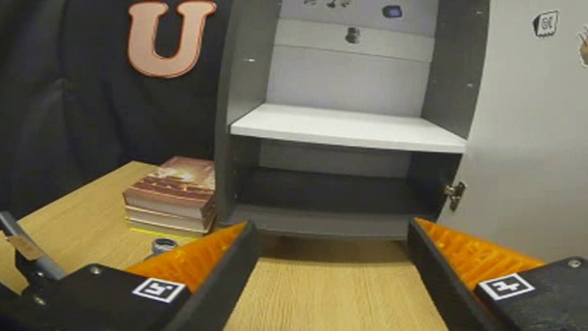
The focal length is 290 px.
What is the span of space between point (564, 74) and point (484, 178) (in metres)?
0.222

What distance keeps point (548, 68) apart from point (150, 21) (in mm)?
985

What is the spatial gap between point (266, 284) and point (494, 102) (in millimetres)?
495

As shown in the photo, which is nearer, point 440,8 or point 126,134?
point 440,8

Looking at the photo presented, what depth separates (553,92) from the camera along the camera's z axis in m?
0.216

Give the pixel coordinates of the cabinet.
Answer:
(347,130)

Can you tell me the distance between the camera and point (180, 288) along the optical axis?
0.083 m

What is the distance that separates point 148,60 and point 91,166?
0.559 m

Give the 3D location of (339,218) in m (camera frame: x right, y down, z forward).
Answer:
(0.085, 0.117, 0.548)

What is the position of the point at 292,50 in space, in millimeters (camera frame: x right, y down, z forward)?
(-9, -314, 663)

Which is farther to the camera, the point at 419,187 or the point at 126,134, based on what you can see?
the point at 126,134

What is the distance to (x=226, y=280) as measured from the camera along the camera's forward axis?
10.7 cm

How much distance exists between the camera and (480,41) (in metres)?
0.386

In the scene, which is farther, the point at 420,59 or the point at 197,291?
the point at 420,59

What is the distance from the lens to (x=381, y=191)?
0.675 meters

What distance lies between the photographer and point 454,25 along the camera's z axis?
48.7 centimetres

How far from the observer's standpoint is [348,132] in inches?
18.30

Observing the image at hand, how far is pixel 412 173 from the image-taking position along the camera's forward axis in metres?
0.720

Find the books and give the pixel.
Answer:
(174, 192)
